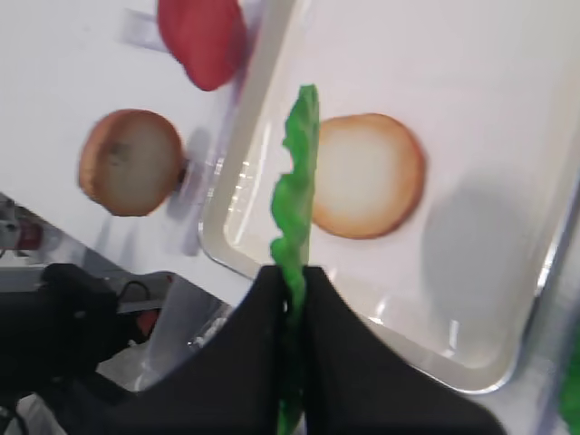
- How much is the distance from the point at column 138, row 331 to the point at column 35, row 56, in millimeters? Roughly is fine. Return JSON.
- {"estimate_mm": 1182}
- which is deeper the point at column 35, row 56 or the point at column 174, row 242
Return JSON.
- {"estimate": "point at column 35, row 56"}
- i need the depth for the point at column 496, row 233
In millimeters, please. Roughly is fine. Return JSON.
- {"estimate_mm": 295}
